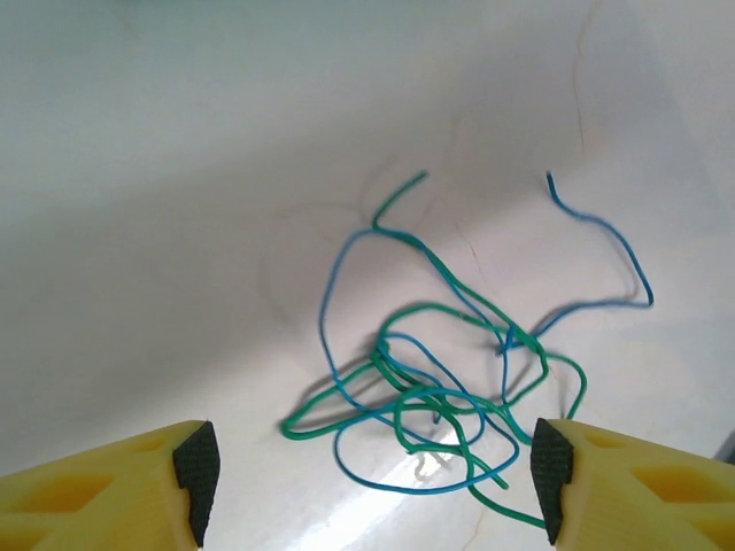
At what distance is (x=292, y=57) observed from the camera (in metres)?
0.217

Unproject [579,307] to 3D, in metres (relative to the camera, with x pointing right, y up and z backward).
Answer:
(0.125, -0.019, -0.266)

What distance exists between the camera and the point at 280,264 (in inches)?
7.70

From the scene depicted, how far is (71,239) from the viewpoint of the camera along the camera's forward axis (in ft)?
0.538

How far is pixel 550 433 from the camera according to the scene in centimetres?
8.6

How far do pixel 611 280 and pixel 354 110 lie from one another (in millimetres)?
191

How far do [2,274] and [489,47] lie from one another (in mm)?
275

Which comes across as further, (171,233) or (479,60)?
(479,60)

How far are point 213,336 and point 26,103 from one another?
111 millimetres

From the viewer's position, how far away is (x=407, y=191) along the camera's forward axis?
0.231 meters

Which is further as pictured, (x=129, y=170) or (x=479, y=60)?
(x=479, y=60)

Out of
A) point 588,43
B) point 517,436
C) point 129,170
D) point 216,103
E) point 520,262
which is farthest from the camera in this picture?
point 588,43

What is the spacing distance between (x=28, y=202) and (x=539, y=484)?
185 mm

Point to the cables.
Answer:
[436, 356]

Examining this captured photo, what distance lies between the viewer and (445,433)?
21.3 cm

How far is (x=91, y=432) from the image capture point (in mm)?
155

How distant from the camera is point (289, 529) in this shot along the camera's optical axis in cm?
17.6

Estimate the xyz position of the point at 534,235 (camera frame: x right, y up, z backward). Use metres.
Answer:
(0.097, 0.023, -0.262)
